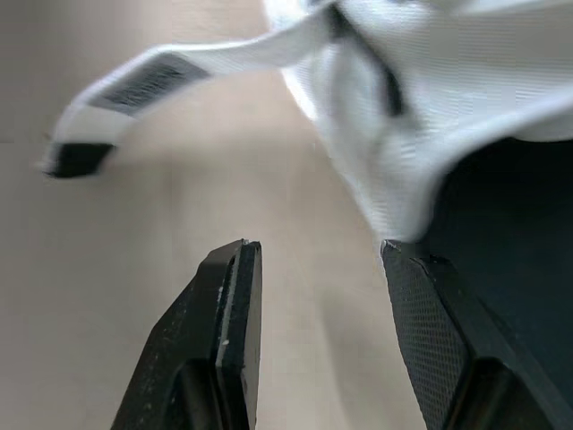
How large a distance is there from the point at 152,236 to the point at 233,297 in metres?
0.076

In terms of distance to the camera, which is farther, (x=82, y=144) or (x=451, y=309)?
(x=82, y=144)

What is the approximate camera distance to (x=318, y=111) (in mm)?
144

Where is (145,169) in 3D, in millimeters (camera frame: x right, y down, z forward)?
(-56, -19, 139)

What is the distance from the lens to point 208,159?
0.467ft

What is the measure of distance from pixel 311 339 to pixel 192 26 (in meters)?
0.140

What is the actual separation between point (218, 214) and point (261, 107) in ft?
0.162

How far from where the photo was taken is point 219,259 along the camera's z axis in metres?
0.079

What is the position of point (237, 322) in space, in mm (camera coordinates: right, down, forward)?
(-9, 19, 64)

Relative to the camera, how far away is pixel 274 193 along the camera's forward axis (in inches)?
5.53

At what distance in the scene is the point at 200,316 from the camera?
2.51 inches

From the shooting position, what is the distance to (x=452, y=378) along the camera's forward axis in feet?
0.202

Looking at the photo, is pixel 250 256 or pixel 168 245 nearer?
pixel 250 256

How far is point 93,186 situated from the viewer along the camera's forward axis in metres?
0.134

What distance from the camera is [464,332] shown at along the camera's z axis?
0.060 m

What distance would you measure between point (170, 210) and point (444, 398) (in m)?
0.109

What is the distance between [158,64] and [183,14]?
0.223 feet

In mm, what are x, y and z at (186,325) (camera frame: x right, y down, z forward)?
(-18, 20, 63)

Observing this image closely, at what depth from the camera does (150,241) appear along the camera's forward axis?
0.131 metres

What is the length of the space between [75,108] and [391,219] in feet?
0.347
